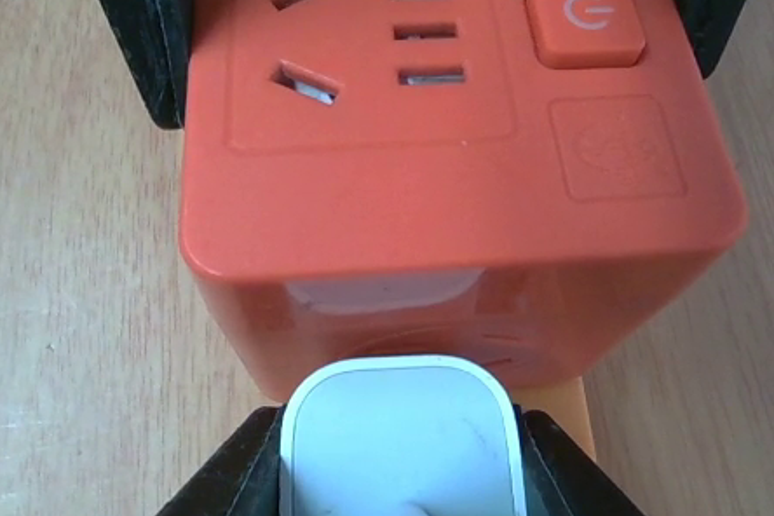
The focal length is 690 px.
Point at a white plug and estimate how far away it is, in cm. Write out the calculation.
Position in the image: (366, 455)
Edge pixels: (281, 492), (523, 492)
Span in the image = 523 - 281 = 242 px
Physical span ~ 2.7 cm
Distance = focal length * physical span / span in the image = 690 * 2.7 / 242 = 7.7 cm
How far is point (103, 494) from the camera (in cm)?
14.0
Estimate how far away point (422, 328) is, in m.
0.082
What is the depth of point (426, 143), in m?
0.071
